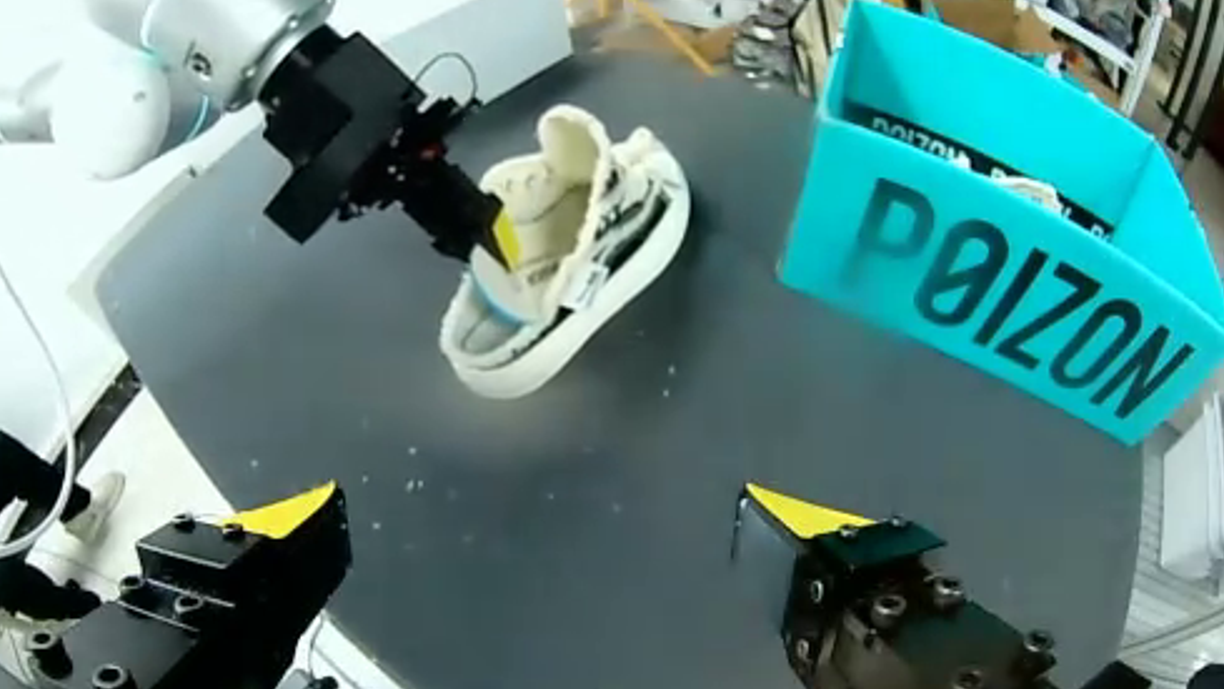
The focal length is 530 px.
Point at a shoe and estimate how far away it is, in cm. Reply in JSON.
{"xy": [601, 211], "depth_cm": 33.7}
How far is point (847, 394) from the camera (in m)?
0.325
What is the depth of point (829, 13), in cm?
138.7
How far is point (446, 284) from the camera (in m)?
0.441
